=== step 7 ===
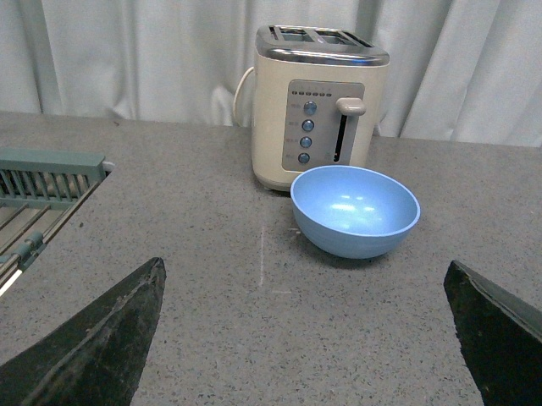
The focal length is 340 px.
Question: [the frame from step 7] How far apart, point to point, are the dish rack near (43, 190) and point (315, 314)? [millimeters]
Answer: 484 mm

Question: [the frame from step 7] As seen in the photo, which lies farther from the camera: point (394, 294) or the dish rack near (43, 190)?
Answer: the dish rack near (43, 190)

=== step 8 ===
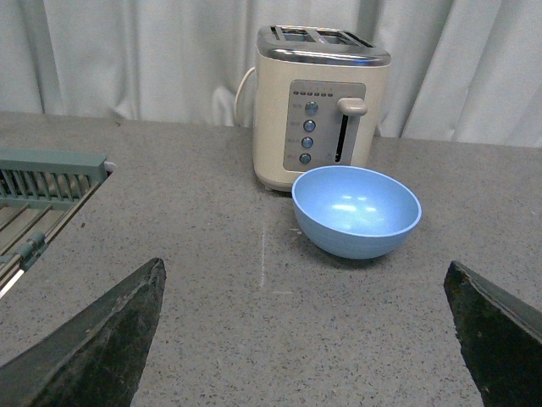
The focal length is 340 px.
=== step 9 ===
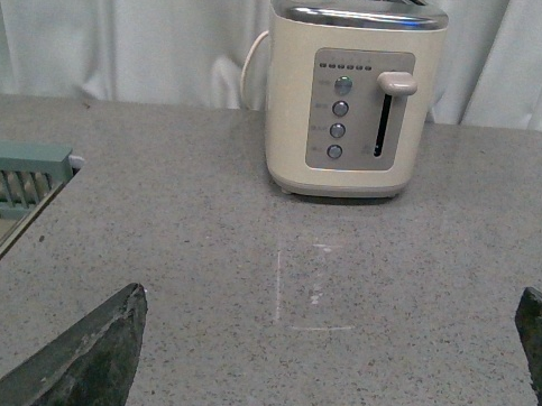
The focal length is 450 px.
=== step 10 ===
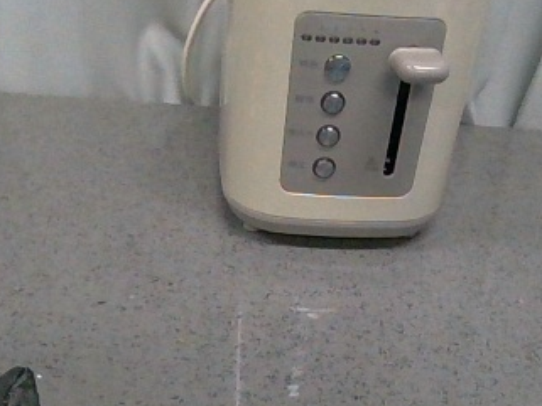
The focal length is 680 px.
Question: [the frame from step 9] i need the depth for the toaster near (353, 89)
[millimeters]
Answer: 386 mm

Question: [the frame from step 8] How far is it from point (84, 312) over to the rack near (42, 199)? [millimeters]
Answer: 572 mm

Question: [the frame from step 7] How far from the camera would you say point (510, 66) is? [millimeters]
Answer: 599 mm

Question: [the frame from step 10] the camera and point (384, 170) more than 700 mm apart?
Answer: no

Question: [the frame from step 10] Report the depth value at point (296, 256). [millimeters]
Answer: 451 mm

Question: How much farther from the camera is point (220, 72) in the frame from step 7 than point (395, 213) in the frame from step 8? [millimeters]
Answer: 236 mm

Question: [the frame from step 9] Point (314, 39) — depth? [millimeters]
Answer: 372 mm

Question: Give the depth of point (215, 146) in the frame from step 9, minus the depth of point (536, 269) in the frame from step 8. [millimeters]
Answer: 201 mm

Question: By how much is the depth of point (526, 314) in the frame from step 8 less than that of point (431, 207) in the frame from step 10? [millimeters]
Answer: 379 mm

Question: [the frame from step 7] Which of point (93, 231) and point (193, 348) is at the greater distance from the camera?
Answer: point (93, 231)

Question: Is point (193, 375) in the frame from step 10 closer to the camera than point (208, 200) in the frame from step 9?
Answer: yes

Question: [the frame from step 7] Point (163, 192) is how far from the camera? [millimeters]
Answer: 458 mm

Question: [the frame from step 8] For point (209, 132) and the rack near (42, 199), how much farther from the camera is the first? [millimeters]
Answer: 110 mm

